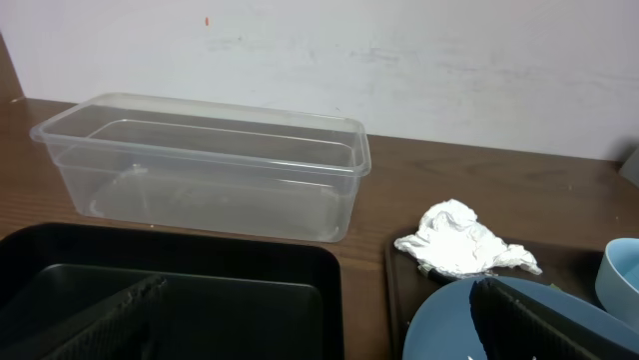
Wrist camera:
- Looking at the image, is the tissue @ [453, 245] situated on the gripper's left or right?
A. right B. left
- A.
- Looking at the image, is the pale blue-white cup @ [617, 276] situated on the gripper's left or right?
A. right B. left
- A.
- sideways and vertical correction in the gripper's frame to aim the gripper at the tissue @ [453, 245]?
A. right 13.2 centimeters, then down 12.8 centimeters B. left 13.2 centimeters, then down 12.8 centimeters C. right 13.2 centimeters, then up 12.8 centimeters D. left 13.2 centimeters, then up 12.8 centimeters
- A.
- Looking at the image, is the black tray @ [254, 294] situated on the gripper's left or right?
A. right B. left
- B.
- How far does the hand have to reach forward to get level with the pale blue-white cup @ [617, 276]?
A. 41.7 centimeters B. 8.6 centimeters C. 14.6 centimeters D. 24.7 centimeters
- C.
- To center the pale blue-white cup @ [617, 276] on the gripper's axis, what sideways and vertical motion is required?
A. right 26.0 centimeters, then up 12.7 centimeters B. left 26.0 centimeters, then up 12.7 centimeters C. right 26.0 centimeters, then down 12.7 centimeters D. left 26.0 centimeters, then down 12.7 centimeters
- C.
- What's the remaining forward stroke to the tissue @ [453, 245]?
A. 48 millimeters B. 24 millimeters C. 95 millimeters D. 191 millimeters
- D.
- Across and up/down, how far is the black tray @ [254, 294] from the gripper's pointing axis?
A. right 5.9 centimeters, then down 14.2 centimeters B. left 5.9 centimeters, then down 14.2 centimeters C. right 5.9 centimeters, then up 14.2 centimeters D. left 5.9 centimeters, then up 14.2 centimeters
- B.
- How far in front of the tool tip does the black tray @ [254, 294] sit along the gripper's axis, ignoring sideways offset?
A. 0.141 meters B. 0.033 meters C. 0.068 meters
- A.
